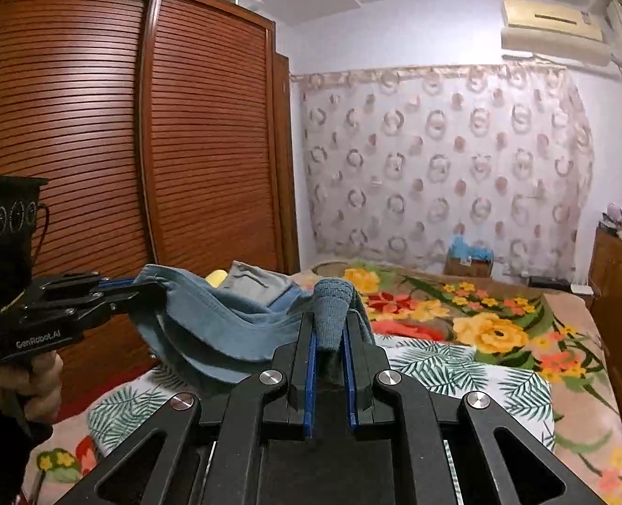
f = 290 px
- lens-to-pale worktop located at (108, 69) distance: not in frame
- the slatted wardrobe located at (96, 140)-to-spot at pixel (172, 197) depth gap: 28 cm
